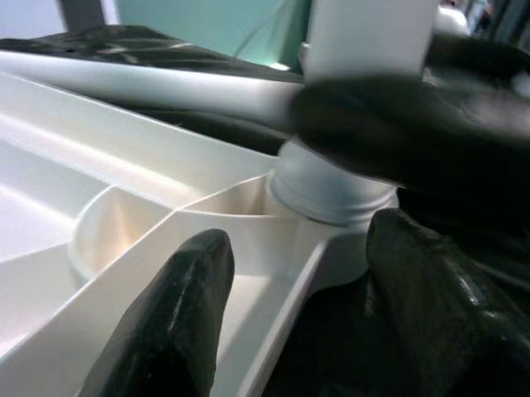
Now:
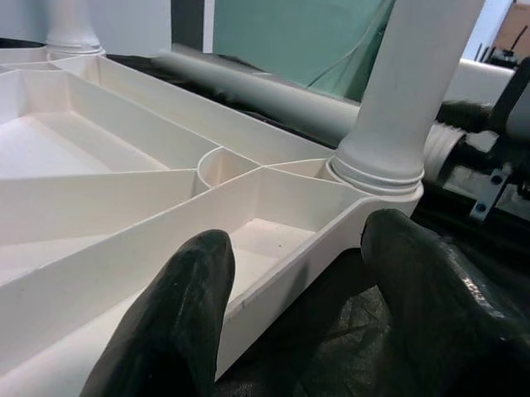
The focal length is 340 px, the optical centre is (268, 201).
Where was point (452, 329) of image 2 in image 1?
on the gripper
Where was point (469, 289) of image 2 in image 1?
on the gripper
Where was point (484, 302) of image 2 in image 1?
on the gripper
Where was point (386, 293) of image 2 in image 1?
on the gripper
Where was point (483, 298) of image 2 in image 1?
on the gripper
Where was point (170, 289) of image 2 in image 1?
on the gripper
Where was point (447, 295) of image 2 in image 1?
on the gripper
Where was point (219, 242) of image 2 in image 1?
on the gripper
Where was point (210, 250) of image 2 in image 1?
on the gripper
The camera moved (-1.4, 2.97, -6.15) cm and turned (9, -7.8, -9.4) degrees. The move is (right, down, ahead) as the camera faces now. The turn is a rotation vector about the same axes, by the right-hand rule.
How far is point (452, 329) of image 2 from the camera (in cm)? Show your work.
Match in image 1: it moves with the camera, so can't triangulate
Depth ≈ 6.1 cm
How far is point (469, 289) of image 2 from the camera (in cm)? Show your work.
Match in image 1: it moves with the camera, so can't triangulate
Depth ≈ 6.2 cm
